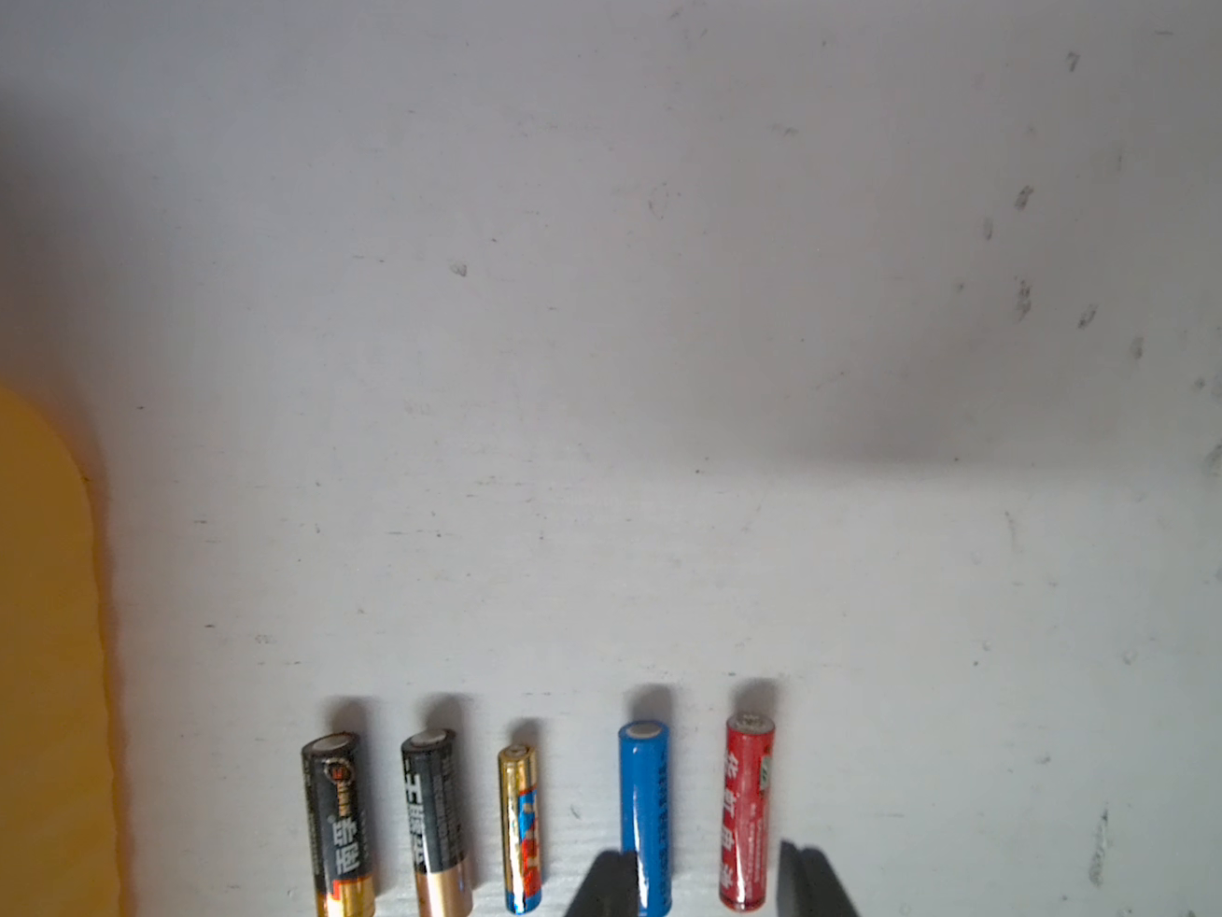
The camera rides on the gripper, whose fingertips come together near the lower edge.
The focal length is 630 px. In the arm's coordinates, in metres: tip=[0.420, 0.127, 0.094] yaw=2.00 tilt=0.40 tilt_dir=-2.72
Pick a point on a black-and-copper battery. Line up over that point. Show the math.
Black-and-copper battery: pixel (330, 755)
Spot straight below the gripper: (700, 700)
Gap right in the picture ≈ -0.097 m
Gap up in the picture ≈ -0.011 m
Picture right, in the arm's axes = (cos(yaw), sin(yaw)) = (cos(2.00), sin(2.00)) = (-0.416, 0.909)
Picture up, in the arm's axes = (-sin(yaw), cos(yaw)) = (-0.909, -0.416)
Move = gap right * picture right + gap up * picture up = -0.097 * (-0.416, 0.909) + (-0.011) * (-0.909, -0.416) = (0.050, -0.084) m
New position = tip + move = (0.420, 0.127) + (0.050, -0.084) = (0.470, 0.043) m
Length of the move = sqrt(0.050^2 + (-0.084)^2) = 0.098 m
Lined up already (within 0.02 m)? 0.098 >= 0.02, so no
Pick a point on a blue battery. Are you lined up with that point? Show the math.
Blue battery: pixel (641, 736)
Spot straight below the gripper: (700, 700)
Gap right in the picture ≈ -0.015 m
Gap up in the picture ≈ -0.005 m
Picture right, in the arm's axes = (cos(yaw), sin(yaw)) = (cos(2.00), sin(2.00)) = (-0.416, 0.909)
Picture up, in the arm's axes = (-sin(yaw), cos(yaw)) = (-0.909, -0.416)
Move = gap right * picture right + gap up * picture up = -0.015 * (-0.416, 0.909) + (-0.005) * (-0.909, -0.416) = (0.011, -0.012) m
New position = tip + move = (0.420, 0.127) + (0.011, -0.012) = (0.431, 0.115) m
Length of the move = sqrt(0.011^2 + (-0.012)^2) = 0.016 m
Lined up (within 0.02 m)? 0.016 < 0.02, so yes
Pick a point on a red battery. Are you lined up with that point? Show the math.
Red battery: pixel (747, 728)
Spot straight below the gripper: (700, 700)
Gap right in the picture ≈ 0.012 m
Gap up in the picture ≈ -0.003 m
Picture right, in the arm's axes = (cos(yaw), sin(yaw)) = (cos(2.00), sin(2.00)) = (-0.416, 0.909)
Picture up, in the arm's axes = (-sin(yaw), cos(yaw)) = (-0.909, -0.416)
Move = gap right * picture right + gap up * picture up = 0.012 * (-0.416, 0.909) + (-0.003) * (-0.909, -0.416) = (-0.002, 0.012) m
New position = tip + move = (0.420, 0.127) + (-0.002, 0.012) = (0.418, 0.139) m
Length of the move = sqrt((-0.002)^2 + 0.012^2) = 0.012 m
Lined up (within 0.02 m)? 0.012 < 0.02, so yes
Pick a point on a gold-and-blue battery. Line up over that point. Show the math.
Gold-and-blue battery: pixel (517, 764)
Spot straight below the gripper: (700, 700)
Gap right in the picture ≈ -0.049 m
Gap up in the picture ≈ -0.014 m
Picture right, in the arm's axes = (cos(yaw), sin(yaw)) = (cos(2.00), sin(2.00)) = (-0.416, 0.909)
Picture up, in the arm's axes = (-sin(yaw), cos(yaw)) = (-0.909, -0.416)
Move = gap right * picture right + gap up * picture up = -0.049 * (-0.416, 0.909) + (-0.014) * (-0.909, -0.416) = (0.033, -0.039) m
New position = tip + move = (0.420, 0.127) + (0.033, -0.039) = (0.453, 0.088) m
Length of the move = sqrt(0.033^2 + (-0.039)^2) = 0.051 m
Lined up already (within 0.02 m)? 0.051 >= 0.02, so no
